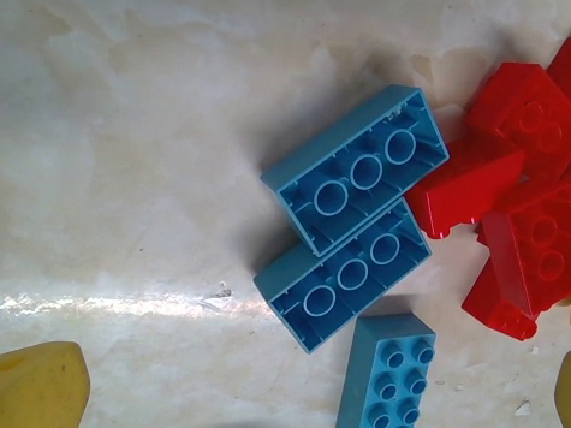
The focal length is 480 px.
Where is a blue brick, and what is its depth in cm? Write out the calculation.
Pixel: (344, 176)
Opposite edges: (290, 216), (432, 118)
Size in pixels = sqrt((432 - 290)**2 + (216 - 118)**2) = 173 px
Actual size ~ 6.3 cm
Depth = focal length * actual size / size in pixels = 480 * 6.3 / 173 = 17.5 cm
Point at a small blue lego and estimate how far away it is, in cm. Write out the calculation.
Pixel: (392, 350)
Opposite edges: (345, 378), (421, 394)
Size in pixels = sqrt((421 - 345)**2 + (394 - 378)**2) = 78 px
Actual size ~ 3.5 cm
Depth = focal length * actual size / size in pixels = 480 * 3.5 / 78 = 21.5 cm
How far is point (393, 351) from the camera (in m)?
0.201
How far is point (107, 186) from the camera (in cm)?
15.7
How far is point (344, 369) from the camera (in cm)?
22.3
